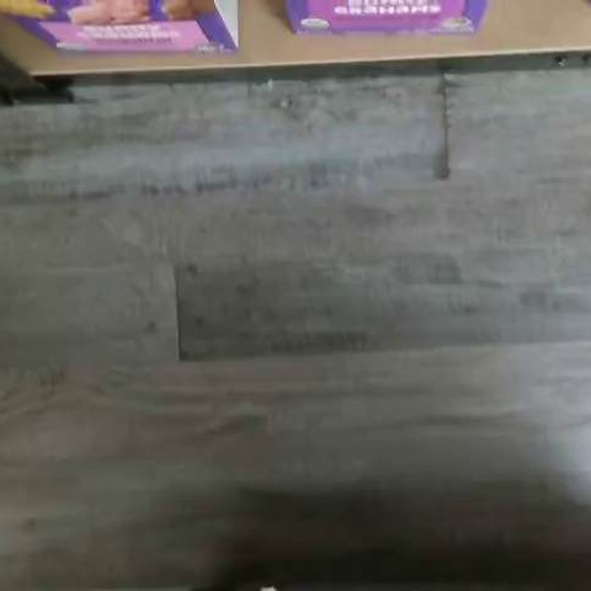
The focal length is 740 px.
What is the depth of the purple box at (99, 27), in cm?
49.7
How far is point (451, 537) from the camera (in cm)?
63.4
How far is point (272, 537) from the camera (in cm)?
64.4
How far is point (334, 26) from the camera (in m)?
0.54
